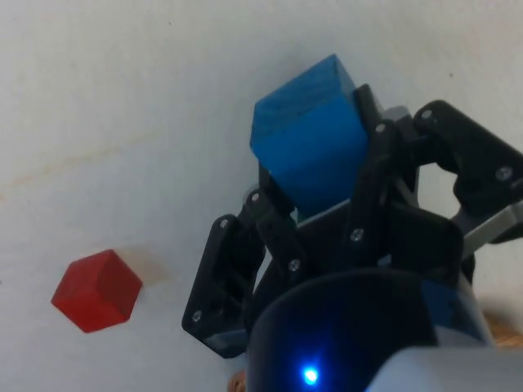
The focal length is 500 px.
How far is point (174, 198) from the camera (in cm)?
41.5
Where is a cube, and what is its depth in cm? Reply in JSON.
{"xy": [96, 291], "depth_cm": 42.4}
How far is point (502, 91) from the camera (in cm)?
34.0
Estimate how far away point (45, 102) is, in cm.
36.7
